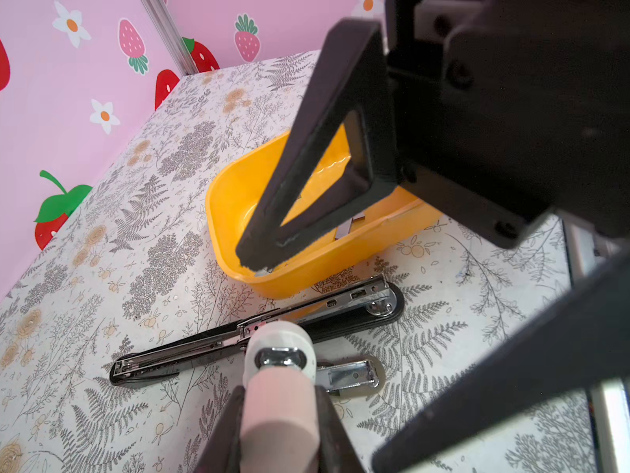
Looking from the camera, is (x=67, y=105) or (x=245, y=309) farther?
(x=67, y=105)

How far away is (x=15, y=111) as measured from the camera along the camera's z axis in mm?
397

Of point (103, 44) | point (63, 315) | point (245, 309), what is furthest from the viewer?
point (103, 44)

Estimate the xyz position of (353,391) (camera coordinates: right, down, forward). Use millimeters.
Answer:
(29, 116, 213)

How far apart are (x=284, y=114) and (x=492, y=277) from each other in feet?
1.22

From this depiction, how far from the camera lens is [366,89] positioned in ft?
0.29

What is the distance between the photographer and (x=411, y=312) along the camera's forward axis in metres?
0.24

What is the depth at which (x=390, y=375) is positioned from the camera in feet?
0.72

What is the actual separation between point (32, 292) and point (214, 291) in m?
0.34

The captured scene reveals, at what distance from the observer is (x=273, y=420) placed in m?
0.06

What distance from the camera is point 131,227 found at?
1.286 feet

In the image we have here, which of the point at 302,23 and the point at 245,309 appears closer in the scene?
the point at 245,309

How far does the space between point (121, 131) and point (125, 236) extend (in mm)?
328

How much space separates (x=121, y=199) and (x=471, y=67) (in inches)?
21.17

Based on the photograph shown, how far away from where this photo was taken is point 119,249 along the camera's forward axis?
36.9cm

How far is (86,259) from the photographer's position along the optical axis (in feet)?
1.23

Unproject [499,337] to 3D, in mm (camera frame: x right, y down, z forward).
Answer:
(139, 73, 222)

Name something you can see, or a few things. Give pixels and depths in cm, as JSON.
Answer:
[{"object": "long black stapler", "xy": [241, 332], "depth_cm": 23.4}]
